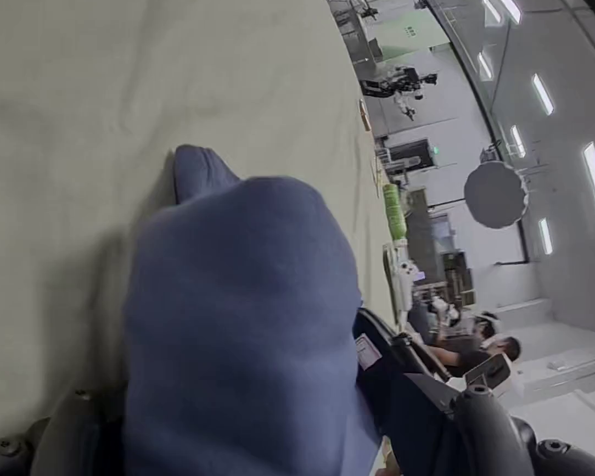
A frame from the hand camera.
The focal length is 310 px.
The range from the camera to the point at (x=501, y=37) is 6.71 metres.
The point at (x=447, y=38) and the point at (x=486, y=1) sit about 5.10 metres from each other.
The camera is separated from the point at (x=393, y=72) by 4.12 metres.
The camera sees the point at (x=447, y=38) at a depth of 4.25 metres.
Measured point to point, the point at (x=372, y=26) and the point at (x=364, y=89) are 1.99 metres apart.
